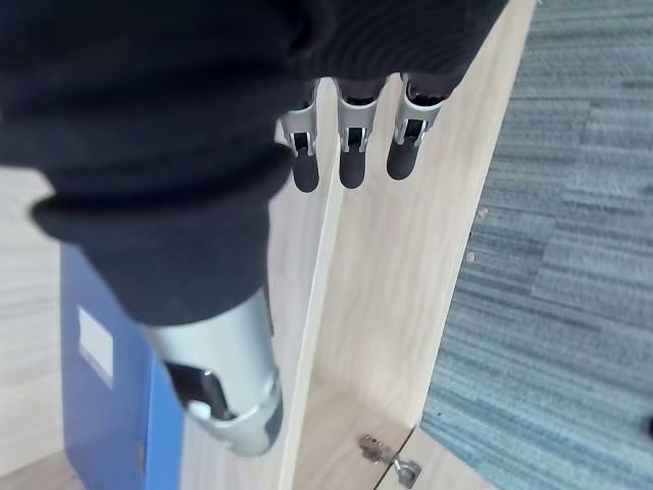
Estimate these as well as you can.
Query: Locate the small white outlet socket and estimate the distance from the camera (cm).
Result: not visible
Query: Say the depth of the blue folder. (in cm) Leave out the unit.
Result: 33
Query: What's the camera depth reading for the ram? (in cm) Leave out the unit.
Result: ram not found
